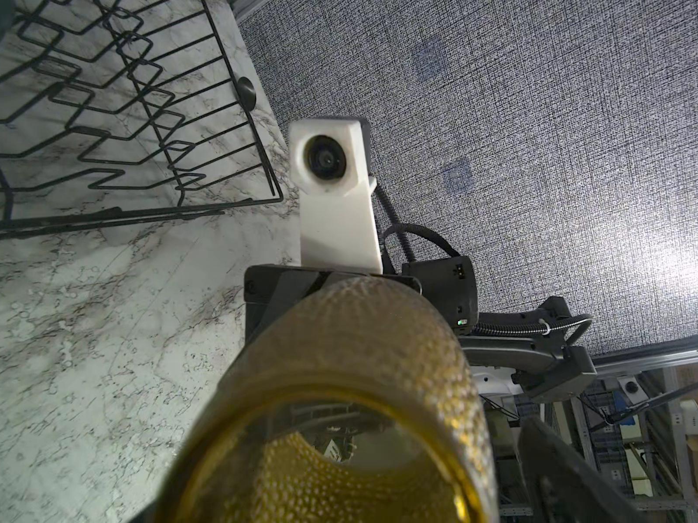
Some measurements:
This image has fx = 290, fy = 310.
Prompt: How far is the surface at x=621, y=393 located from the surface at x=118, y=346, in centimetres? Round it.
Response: 90 centimetres

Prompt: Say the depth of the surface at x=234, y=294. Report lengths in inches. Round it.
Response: 17 inches

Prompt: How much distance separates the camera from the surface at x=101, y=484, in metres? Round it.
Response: 0.26 metres

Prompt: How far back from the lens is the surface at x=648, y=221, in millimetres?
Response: 528 millimetres

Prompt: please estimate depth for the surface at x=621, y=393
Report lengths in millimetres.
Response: 585 millimetres

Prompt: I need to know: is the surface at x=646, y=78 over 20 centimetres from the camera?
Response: Yes

